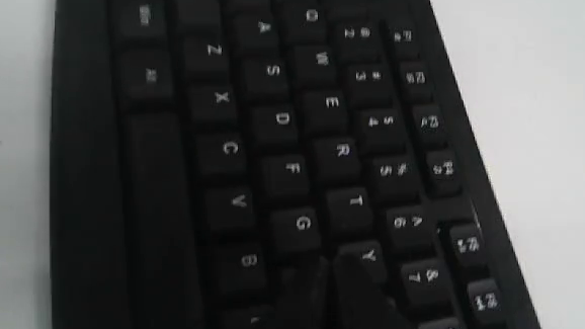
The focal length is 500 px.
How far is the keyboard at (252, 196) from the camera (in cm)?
16.2
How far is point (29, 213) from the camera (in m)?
0.154
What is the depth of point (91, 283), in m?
0.138
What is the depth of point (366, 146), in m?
0.171
